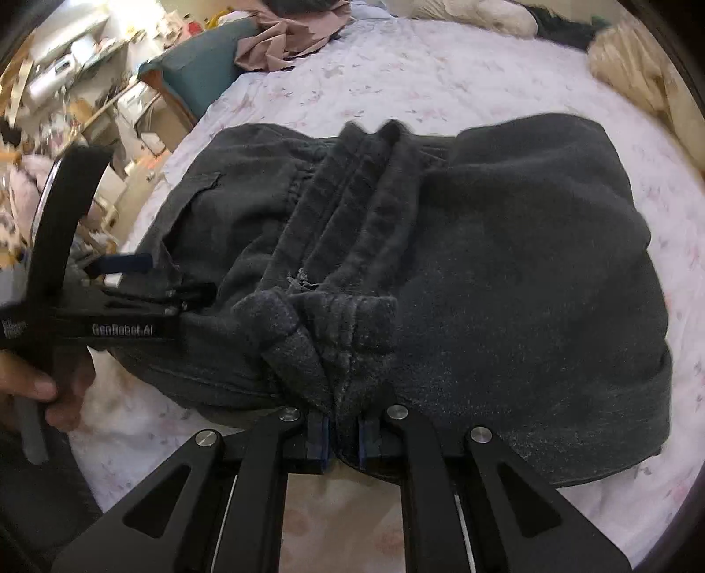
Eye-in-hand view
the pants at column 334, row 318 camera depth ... 10 centimeters
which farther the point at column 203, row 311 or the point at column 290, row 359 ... the point at column 203, row 311
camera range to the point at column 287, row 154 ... 20 centimeters
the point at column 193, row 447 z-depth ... 6 centimeters
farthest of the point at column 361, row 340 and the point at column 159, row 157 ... the point at column 159, row 157
